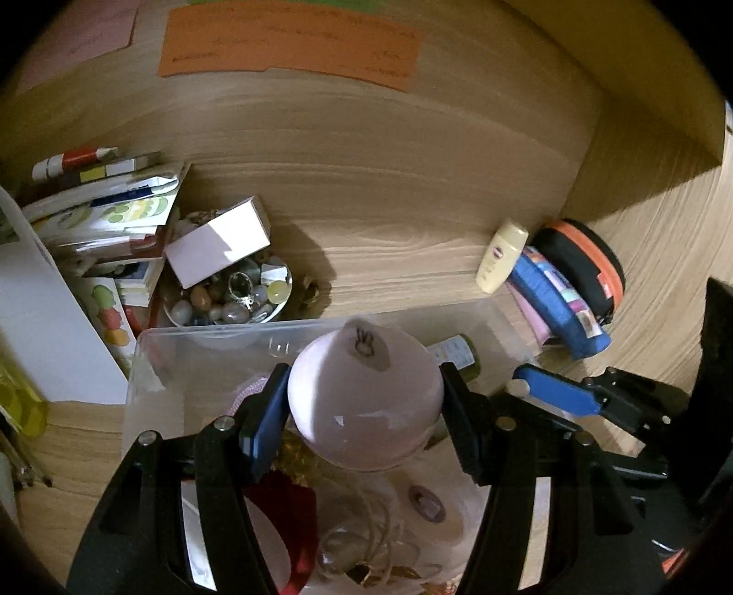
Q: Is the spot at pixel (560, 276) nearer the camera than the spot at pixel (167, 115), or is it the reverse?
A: The spot at pixel (167, 115) is closer.
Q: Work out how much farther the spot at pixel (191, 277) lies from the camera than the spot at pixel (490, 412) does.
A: Looks like 3.4 inches.
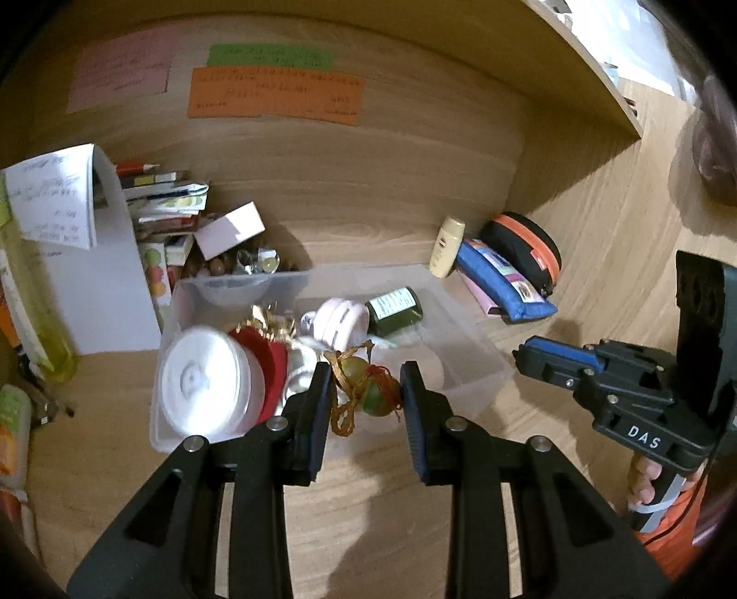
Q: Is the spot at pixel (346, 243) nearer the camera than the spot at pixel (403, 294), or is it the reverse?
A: The spot at pixel (403, 294) is closer.
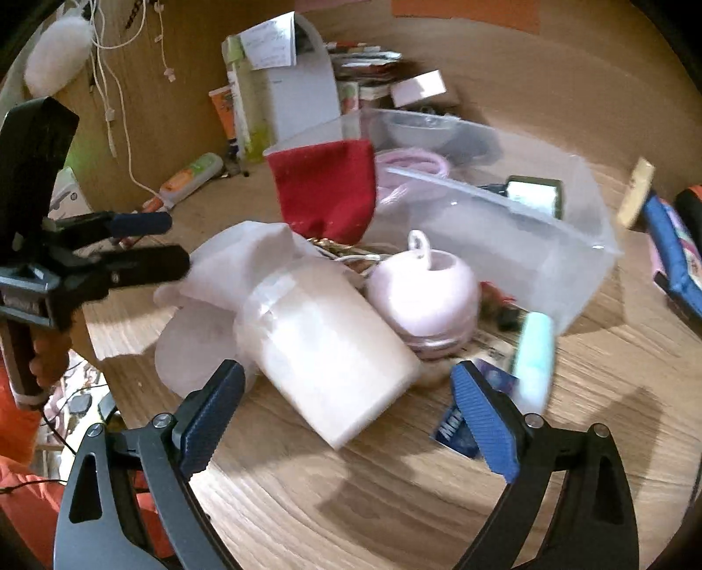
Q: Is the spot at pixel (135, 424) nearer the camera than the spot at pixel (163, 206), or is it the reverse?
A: The spot at pixel (135, 424) is closer.
